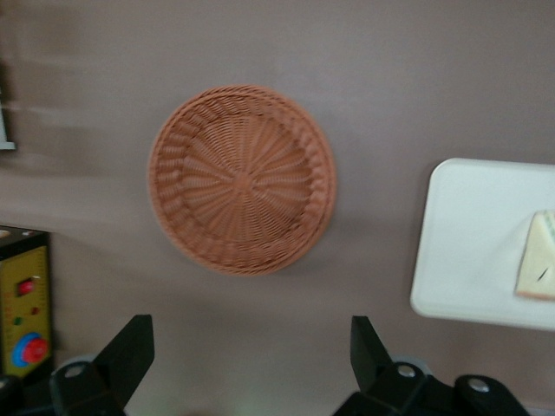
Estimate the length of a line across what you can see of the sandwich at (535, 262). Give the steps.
Actual size: about 14.2 cm
Edges: (535, 214), (535, 298)
Apparent size = 298 - 214 = 84 px
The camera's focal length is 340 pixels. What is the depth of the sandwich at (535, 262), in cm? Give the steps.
Depth = focal length * actual size / apparent size = 340 * 14.2 / 84 = 57.5 cm
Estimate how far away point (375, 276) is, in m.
0.578
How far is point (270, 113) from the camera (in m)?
0.514
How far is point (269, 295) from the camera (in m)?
0.606
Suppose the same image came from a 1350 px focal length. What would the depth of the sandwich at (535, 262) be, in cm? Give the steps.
Depth = focal length * actual size / apparent size = 1350 * 14.2 / 84 = 228.2 cm
